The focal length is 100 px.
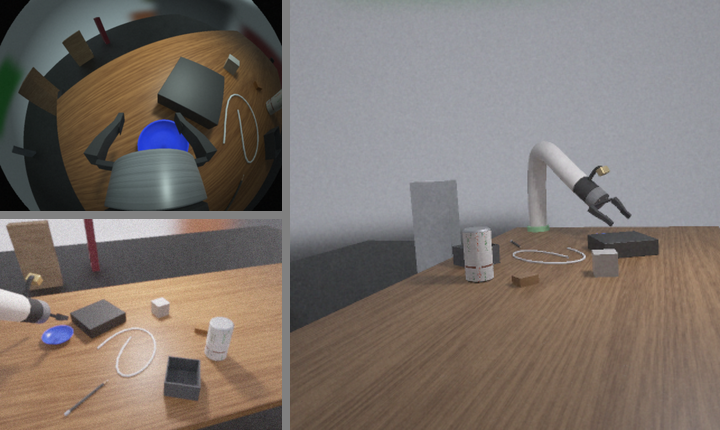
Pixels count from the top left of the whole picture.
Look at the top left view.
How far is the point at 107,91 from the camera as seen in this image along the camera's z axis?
278 millimetres

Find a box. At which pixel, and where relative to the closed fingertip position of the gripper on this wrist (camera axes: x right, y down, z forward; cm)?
[194, 93], offset (10.2, -4.6, 3.2)

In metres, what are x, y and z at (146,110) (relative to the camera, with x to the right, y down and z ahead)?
(0.014, 0.011, 0.233)

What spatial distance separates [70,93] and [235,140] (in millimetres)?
584

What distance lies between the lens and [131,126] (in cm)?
22.1

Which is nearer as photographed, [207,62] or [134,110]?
[134,110]

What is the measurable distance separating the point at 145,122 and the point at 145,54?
0.261m

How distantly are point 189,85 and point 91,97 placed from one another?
28.9cm

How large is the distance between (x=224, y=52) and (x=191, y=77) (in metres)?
0.375

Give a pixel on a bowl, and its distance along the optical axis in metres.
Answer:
(162, 137), 0.195 metres

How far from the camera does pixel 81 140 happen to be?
223 millimetres

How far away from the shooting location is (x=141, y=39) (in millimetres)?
1944

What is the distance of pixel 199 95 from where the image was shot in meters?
0.181

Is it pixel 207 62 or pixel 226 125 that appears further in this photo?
pixel 207 62

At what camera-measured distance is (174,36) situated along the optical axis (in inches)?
74.08

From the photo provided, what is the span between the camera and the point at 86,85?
0.311 metres

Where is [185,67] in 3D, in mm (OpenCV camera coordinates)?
(118, -100, 220)

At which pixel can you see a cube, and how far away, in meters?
(231, 64), 0.213 meters

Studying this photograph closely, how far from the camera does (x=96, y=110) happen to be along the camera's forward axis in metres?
0.256

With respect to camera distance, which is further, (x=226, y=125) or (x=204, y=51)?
(x=204, y=51)
